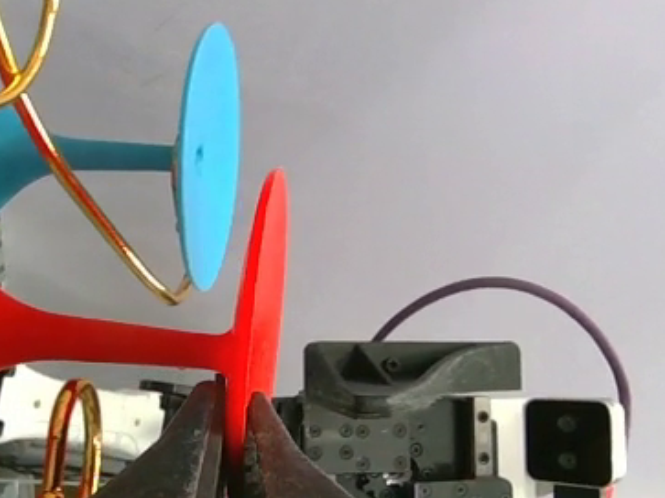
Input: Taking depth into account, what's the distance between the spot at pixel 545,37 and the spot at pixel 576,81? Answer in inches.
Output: 1.8
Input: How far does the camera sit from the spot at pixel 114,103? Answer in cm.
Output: 68.8
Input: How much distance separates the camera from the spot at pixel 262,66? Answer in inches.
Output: 26.2
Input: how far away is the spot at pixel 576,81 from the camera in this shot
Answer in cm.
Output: 64.9
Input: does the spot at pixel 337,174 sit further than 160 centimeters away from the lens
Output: No
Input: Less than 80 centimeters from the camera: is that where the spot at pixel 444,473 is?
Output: Yes
